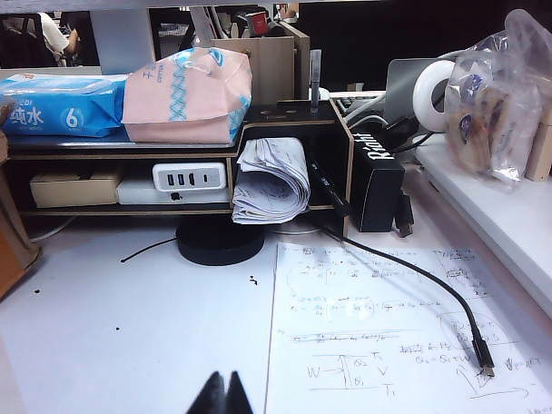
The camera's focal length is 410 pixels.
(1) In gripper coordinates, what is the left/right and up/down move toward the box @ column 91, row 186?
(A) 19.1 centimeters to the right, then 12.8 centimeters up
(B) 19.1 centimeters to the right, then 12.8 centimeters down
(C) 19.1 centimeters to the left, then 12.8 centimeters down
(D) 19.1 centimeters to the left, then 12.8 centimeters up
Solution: C
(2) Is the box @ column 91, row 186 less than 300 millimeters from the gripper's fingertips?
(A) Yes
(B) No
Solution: B
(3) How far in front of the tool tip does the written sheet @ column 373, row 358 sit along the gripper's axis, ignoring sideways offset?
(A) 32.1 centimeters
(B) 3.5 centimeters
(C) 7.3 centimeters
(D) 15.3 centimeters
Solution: D
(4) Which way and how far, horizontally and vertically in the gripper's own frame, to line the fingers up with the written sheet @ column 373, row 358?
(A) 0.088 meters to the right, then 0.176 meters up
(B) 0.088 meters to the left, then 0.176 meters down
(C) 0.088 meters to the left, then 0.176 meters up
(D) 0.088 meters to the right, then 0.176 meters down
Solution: D
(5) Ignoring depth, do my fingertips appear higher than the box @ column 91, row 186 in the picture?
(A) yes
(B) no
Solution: B
